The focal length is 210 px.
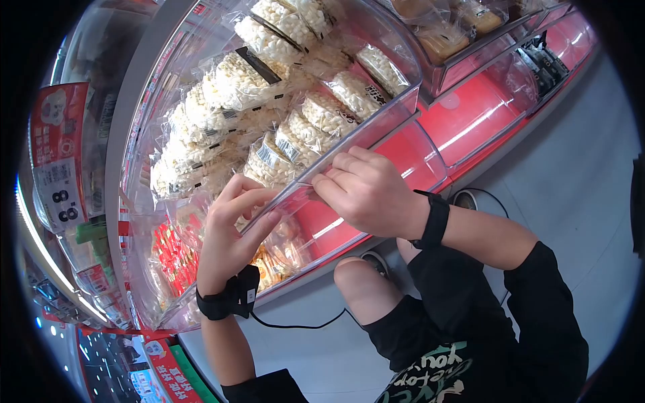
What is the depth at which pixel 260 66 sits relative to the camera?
0.547ft

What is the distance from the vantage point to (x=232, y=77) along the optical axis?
0.495ft

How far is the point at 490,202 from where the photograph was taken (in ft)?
1.876

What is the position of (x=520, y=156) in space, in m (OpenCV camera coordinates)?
(0.698, -0.182, 0.508)

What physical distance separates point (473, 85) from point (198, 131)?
0.532 m

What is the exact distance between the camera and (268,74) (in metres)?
0.167

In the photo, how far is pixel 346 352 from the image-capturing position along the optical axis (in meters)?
0.938

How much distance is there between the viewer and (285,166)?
0.218 meters

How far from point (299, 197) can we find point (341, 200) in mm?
67

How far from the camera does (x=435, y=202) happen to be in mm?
198

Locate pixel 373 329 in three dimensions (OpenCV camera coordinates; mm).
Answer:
(93, 281, 399)

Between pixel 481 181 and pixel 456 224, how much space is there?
0.559 meters

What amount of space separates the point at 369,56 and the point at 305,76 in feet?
0.278

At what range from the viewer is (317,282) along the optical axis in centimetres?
87.7

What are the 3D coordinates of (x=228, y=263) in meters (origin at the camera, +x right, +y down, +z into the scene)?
(-0.104, 0.058, 0.181)

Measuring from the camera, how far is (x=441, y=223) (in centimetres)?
19.4

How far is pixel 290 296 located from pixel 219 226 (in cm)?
83.9
